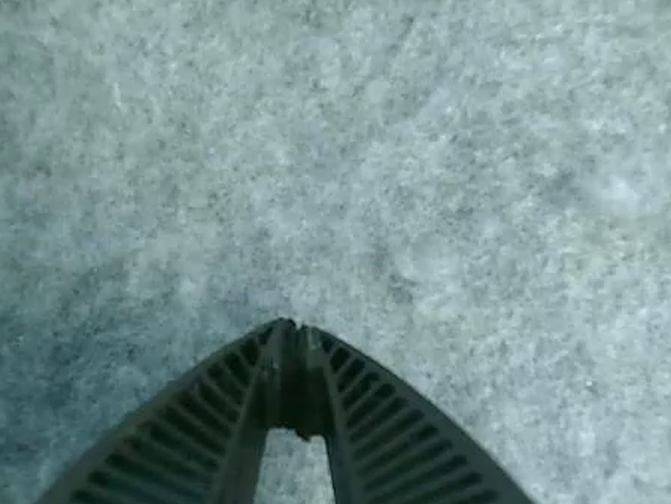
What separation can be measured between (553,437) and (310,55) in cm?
9.2

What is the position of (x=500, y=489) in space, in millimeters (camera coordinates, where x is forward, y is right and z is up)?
(88, 21, -30)

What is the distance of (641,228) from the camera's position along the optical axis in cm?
13.7

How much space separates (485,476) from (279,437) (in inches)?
2.21

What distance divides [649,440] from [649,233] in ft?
0.133

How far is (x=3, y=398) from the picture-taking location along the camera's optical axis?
5.46 inches

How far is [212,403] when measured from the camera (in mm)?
106

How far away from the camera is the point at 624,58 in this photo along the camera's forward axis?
5.54 inches

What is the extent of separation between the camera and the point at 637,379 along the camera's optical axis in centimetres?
13.4

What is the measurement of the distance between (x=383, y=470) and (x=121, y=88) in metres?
0.099

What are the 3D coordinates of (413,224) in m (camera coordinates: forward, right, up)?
(0.139, 0.016, 0.006)

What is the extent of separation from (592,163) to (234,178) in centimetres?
7.5

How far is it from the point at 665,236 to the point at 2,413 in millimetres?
139

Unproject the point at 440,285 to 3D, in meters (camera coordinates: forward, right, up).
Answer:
(0.138, 0.021, -0.007)

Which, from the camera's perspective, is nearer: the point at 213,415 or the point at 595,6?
the point at 213,415

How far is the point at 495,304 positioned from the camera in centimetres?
13.7

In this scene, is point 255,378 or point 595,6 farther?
point 595,6

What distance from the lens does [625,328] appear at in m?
0.135

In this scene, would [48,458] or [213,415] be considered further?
[48,458]

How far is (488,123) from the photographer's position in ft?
0.460

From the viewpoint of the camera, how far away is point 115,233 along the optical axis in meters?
0.141
